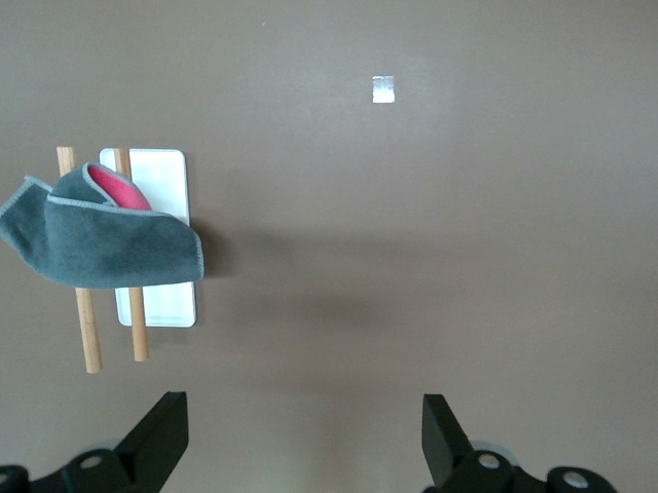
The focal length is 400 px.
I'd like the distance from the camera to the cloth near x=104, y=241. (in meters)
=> The camera is 0.397 meters from the cloth near x=104, y=241.
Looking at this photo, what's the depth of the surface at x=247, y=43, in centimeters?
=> The surface at x=247, y=43 sits about 47.5 centimeters away.
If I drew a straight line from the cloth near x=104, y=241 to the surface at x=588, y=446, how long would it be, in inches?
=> Close to 28.1 inches.
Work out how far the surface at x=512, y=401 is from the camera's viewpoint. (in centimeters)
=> Looks like 57.9 centimeters.
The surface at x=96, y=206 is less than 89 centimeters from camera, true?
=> yes
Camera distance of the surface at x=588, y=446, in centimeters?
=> About 59.6 centimeters from the camera.
